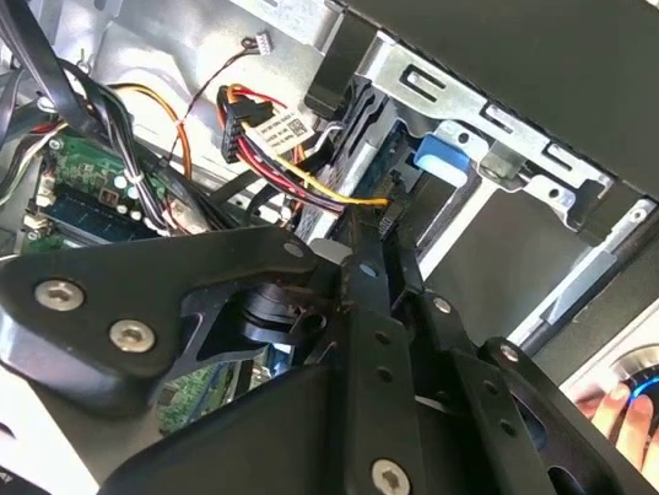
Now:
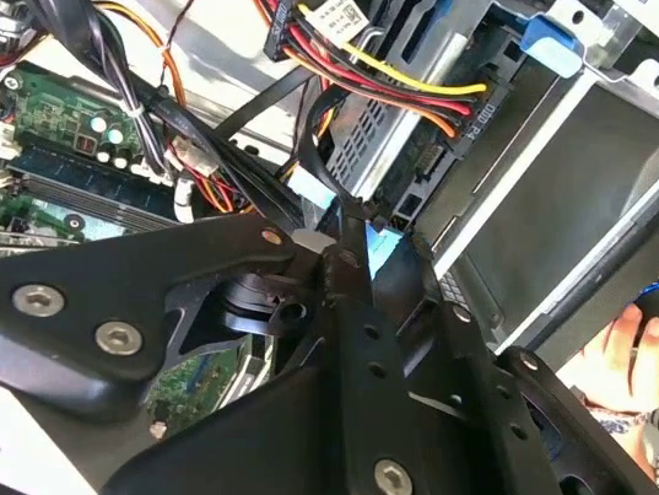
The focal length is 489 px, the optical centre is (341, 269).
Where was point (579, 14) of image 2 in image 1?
[464, 135]
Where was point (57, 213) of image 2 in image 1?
hidden
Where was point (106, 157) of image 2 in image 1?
[124, 210]
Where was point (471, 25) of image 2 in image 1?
[382, 136]
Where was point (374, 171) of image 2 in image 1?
hidden
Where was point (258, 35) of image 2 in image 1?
hidden
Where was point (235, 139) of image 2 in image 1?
[240, 201]
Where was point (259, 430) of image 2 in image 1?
on the gripper
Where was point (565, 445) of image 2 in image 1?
on the gripper
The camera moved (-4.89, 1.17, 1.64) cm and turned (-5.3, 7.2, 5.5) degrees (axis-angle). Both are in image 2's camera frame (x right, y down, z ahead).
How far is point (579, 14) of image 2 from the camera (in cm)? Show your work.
Same point in image 1: (464, 135)
Lens distortion: small
With the camera's turn undone = (464, 135) rotated by (5.3, -7.2, -5.5) degrees = (388, 80)
Disparity in x = 388 - 579 = -191 px
Pixels from centre = 388 - 341 = 47 px
Depth = (focal length × move right - pixels from centre × move ahead) / disparity = (489 × (-4.89) - 47 × 1.64) / (-191) = (-2391.21 - 77.08) / (-191) = -2468.29 / (-191) = 12.9 cm
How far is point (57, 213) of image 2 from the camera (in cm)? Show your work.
Same point in image 1: hidden, so can't triangulate
Depth ≈ 29.1 cm
